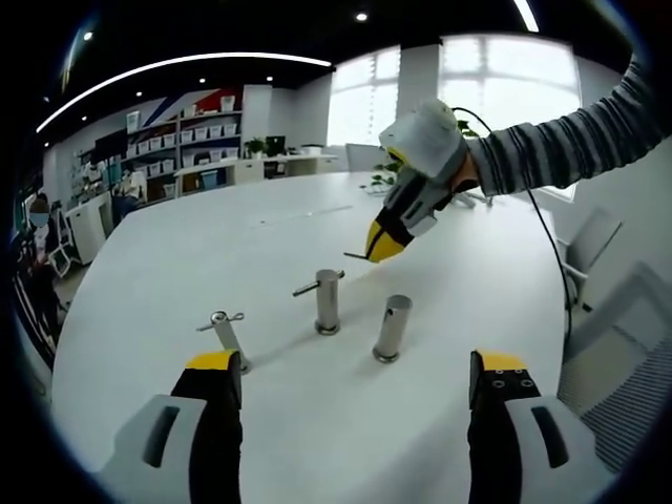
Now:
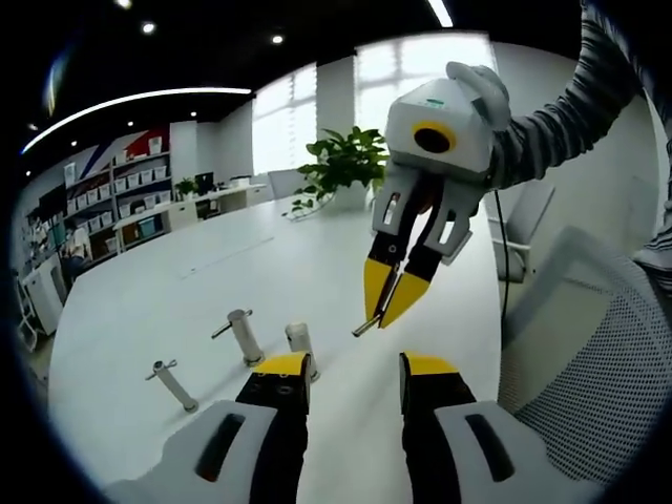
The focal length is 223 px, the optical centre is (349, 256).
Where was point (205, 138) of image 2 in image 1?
[280, 103]
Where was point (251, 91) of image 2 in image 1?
[331, 64]
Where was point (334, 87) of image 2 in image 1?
[417, 73]
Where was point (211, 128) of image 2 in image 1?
[287, 95]
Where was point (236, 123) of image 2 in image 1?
[314, 93]
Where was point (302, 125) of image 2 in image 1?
[382, 105]
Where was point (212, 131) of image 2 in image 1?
[288, 98]
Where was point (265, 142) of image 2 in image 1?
[342, 115]
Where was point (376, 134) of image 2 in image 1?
[464, 126]
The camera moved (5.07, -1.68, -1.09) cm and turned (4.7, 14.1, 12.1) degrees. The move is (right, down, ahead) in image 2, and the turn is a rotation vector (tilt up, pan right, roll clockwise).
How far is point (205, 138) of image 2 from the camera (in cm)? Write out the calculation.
Same point in image 1: (280, 103)
Lens distortion: too large to triangulate
Estimated depth ~ 406.4 cm
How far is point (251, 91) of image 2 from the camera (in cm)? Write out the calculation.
Same point in image 1: (331, 64)
Lens distortion: too large to triangulate
Estimated depth ~ 333.0 cm
